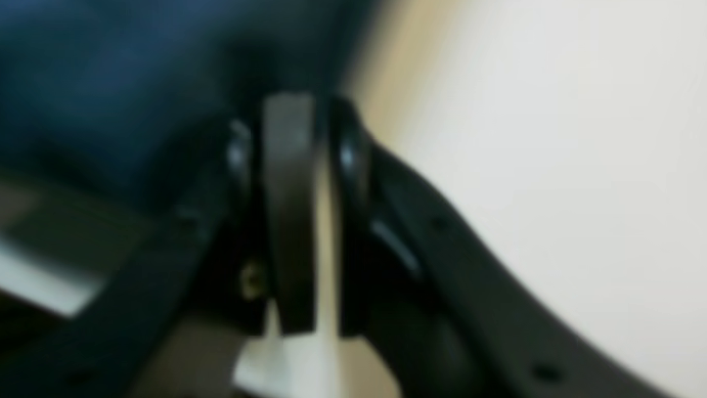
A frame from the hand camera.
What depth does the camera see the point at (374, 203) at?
approx. 9.2 centimeters
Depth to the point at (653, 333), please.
approx. 14.2 centimeters
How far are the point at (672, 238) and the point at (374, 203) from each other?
approx. 9.1 centimeters
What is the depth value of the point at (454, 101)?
approx. 14.3 centimeters
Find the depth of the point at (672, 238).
approx. 14.3 centimeters
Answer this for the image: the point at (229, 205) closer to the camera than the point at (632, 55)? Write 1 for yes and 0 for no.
1
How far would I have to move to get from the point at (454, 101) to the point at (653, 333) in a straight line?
approx. 7.4 centimeters
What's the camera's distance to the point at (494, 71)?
approx. 14.4 centimeters
